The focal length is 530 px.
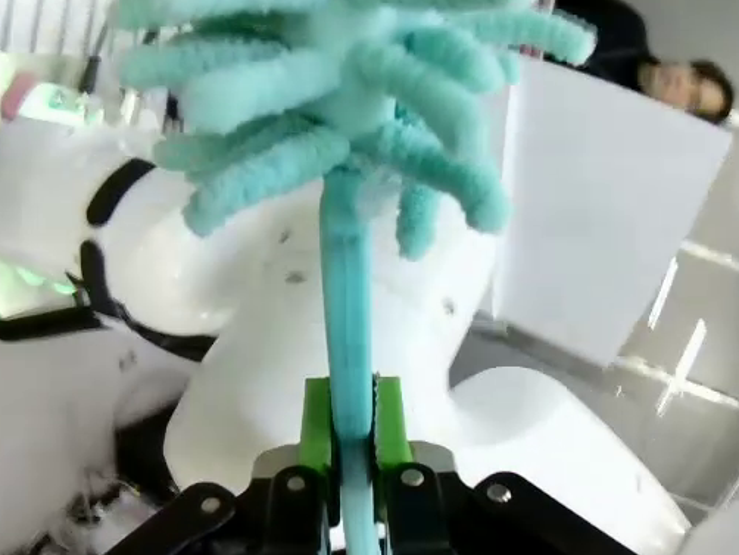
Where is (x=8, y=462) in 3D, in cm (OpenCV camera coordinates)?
(-105.9, 54.5, 125.2)

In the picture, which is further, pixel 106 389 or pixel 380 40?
pixel 106 389

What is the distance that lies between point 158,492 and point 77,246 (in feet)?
5.46

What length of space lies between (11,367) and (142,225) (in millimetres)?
1277

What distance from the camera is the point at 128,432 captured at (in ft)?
5.76

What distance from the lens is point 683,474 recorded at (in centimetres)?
237.9

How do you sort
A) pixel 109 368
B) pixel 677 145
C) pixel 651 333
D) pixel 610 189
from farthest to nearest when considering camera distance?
1. pixel 651 333
2. pixel 109 368
3. pixel 610 189
4. pixel 677 145

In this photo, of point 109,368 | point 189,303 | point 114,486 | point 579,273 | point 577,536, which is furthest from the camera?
point 114,486

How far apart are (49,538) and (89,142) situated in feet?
5.75

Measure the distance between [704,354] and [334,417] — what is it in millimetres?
2680

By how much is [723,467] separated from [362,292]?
3002 mm

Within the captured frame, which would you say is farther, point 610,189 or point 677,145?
point 610,189

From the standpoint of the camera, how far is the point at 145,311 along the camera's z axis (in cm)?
30.8

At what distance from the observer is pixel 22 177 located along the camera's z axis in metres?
0.33

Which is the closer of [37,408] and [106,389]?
[37,408]

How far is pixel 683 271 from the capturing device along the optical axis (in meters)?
2.21

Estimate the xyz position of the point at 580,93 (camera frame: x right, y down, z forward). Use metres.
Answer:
(0.227, -0.197, 0.521)

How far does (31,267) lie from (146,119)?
18.0cm

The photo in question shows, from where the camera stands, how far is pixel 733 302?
2112 mm

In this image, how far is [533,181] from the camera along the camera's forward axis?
0.64 metres

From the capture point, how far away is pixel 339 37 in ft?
0.32

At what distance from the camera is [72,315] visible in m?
0.43

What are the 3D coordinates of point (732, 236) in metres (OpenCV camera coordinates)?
(1.666, -0.191, 2.060)
